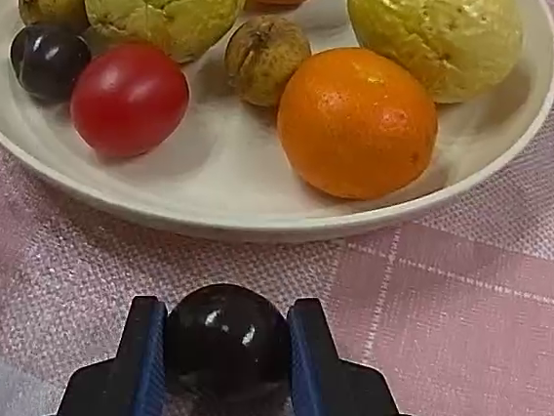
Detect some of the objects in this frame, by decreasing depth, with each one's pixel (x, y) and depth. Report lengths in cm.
- small brown longan: [264, 53], 15.7 cm
- orange tangerine: [353, 123], 13.5 cm

